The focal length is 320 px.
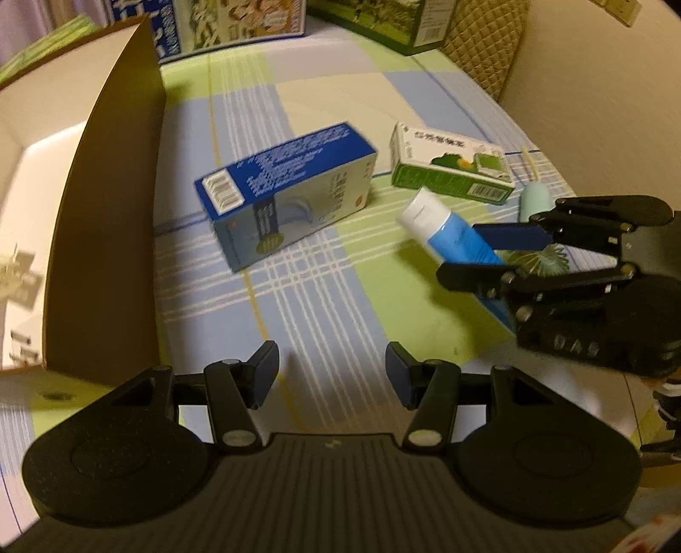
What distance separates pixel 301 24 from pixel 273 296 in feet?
1.378

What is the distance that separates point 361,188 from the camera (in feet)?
0.757

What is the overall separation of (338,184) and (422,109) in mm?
212

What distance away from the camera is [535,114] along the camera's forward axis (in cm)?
70.8

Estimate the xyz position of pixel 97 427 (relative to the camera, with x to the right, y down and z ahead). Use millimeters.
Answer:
(-54, 36, 51)

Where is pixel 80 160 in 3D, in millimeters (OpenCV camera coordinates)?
(-127, -55, 114)

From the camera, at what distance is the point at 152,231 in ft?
0.750

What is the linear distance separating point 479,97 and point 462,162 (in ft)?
0.691

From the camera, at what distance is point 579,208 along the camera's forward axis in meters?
0.156

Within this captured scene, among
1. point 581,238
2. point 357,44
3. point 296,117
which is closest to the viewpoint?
point 581,238

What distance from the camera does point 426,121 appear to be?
1.068ft

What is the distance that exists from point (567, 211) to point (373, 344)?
161 mm

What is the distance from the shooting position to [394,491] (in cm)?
4.4

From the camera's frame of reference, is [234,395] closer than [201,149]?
Yes

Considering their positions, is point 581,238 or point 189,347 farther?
point 189,347

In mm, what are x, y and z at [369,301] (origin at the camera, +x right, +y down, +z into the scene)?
(25, 22, 224)

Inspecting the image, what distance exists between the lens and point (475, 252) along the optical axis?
17.7 cm

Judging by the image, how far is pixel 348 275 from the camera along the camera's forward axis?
9.13 inches

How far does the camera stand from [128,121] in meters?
0.183

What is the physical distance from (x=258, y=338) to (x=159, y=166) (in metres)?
0.194

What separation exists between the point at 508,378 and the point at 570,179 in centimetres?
91.9

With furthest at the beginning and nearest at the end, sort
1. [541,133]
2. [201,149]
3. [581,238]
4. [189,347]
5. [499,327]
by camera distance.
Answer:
[541,133] → [201,149] → [499,327] → [189,347] → [581,238]

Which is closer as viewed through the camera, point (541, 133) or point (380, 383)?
point (380, 383)
